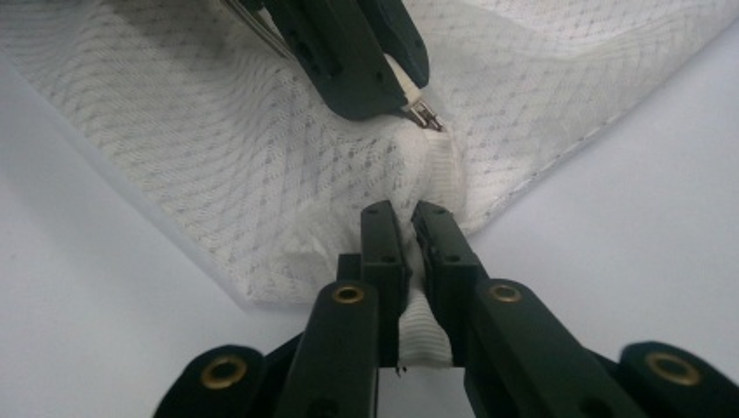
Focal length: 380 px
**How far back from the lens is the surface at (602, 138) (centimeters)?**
16.3 centimetres.

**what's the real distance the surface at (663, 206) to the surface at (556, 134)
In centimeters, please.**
5.2 centimetres.

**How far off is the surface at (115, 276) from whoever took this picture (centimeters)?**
11.8 centimetres.

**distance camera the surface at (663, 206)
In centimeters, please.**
15.0 centimetres.

